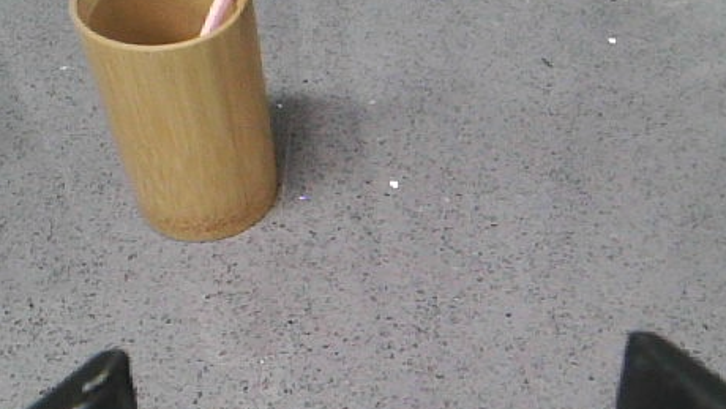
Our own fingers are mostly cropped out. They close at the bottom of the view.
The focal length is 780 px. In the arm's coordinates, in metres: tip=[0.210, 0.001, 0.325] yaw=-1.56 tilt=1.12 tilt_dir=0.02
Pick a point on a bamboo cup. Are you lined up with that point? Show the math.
Bamboo cup: pixel (182, 93)
Where the gripper would land, going straight down: below the picture
Gap right in the picture ≈ -0.088 m
Gap up in the picture ≈ 0.202 m
Picture right, in the arm's axes = (cos(yaw), sin(yaw)) = (cos(-1.56), sin(-1.56)) = (0.011, -1.000)
Picture up, in the arm's axes = (-sin(yaw), cos(yaw)) = (1.000, 0.011)
Move = gap right × picture right + gap up × picture up = -0.088 × (0.011, -1.000) + 0.202 × (1.000, 0.011) = (0.201, 0.090) m
Goal = tip + move = (0.210, 0.001) + (0.201, 0.090) = (0.411, 0.091) m
Length of the move = √(0.201² + 0.090²) = 0.220 m
Lined up (within 0.02 m)? 0.220 ≥ 0.02, so no
